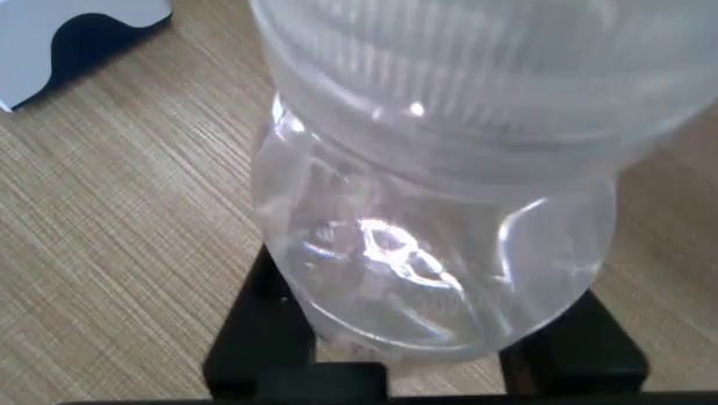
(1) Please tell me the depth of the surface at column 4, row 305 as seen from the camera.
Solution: Estimated at 18 centimetres.
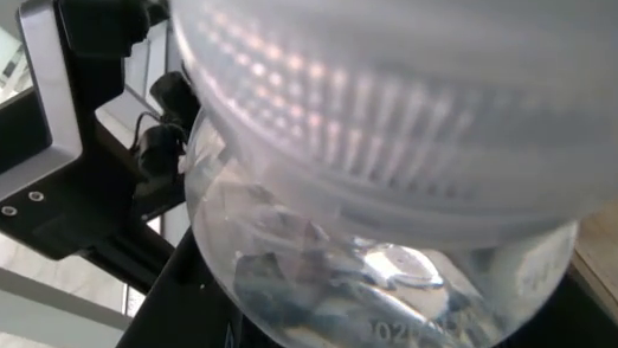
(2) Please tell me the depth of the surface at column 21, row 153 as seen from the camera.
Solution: Estimated at 21 centimetres.
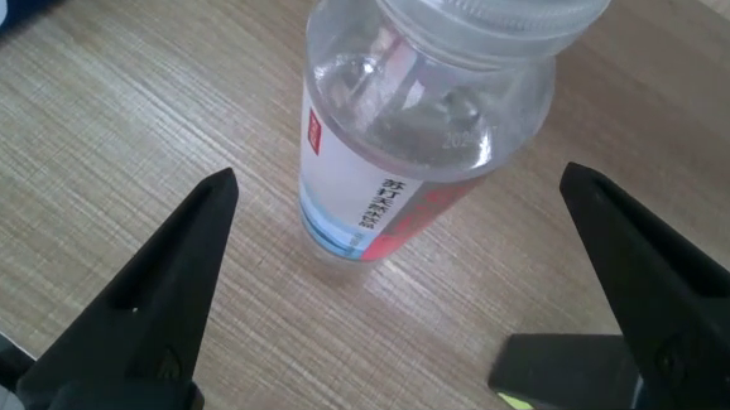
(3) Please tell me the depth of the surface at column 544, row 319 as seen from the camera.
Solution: Estimated at 25 centimetres.
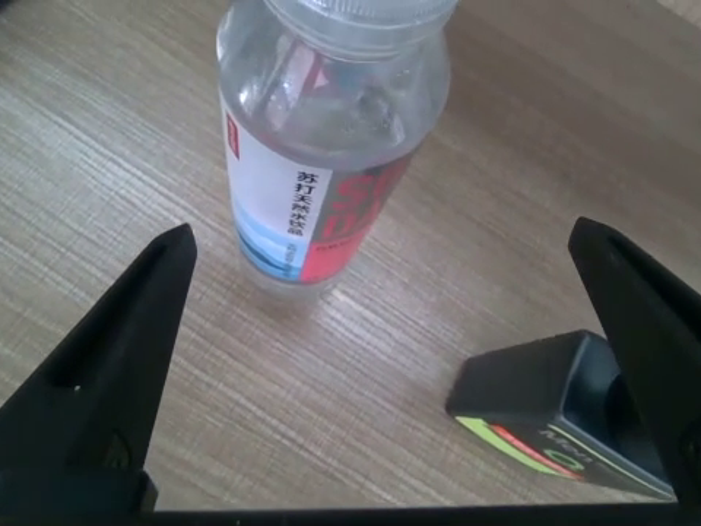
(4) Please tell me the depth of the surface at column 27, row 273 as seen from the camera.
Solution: Estimated at 23 centimetres.
